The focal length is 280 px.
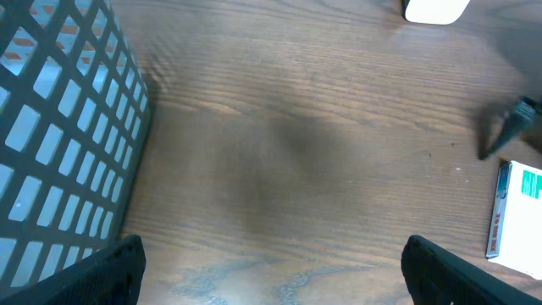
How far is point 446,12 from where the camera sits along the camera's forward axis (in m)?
0.43

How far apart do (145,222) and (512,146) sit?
481 mm

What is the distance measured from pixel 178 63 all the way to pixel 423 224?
1.287ft

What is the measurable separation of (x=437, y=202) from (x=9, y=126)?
399 mm

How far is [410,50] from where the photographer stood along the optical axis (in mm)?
428

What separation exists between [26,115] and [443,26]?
549 mm

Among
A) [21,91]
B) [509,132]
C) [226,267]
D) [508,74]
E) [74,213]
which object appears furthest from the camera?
[508,74]

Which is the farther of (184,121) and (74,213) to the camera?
(184,121)

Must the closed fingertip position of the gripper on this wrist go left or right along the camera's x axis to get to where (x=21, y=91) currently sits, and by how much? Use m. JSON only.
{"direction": "left", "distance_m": 0.140}

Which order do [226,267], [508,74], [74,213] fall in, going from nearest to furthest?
[74,213]
[226,267]
[508,74]

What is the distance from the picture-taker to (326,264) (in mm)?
303

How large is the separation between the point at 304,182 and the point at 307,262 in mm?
92

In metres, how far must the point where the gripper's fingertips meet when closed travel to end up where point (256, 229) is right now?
0.23

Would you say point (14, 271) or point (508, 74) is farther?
point (508, 74)

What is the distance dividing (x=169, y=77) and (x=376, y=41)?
0.32m

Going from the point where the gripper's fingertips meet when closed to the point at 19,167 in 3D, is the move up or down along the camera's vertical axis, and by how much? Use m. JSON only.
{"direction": "up", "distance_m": 0.025}

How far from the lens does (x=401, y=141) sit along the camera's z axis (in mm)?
366

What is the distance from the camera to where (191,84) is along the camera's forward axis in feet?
1.28

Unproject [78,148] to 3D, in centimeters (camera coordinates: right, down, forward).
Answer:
(-14.8, -0.3, 20.8)

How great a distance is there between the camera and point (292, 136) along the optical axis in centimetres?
36.4

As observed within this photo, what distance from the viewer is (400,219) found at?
1.068ft

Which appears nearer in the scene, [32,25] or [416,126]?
[32,25]

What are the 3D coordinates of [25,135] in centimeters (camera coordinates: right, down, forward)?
(-14.4, -1.0, 15.8)

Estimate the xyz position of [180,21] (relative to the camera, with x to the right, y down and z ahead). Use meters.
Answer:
(-0.147, -0.211, 0.439)

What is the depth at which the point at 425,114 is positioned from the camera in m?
0.38

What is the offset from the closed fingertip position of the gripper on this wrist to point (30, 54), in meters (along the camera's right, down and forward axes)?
(-0.138, -0.090, 0.061)

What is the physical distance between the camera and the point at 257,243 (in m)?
0.31
